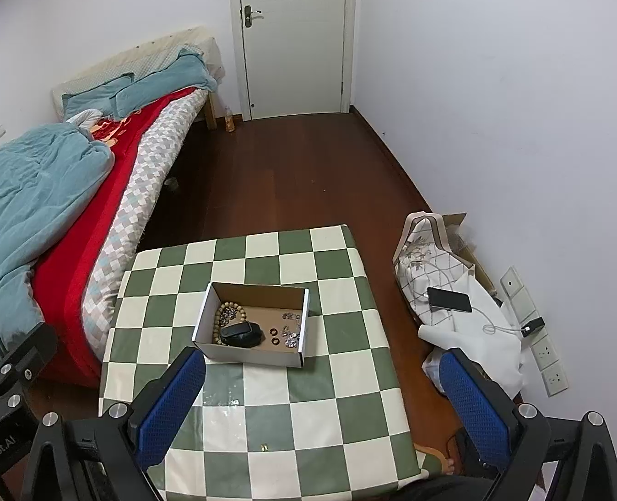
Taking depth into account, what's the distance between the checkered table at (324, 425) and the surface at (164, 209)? about 147.7 centimeters
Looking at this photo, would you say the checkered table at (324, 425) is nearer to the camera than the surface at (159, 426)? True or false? false
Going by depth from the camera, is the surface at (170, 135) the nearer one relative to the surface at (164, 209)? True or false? true
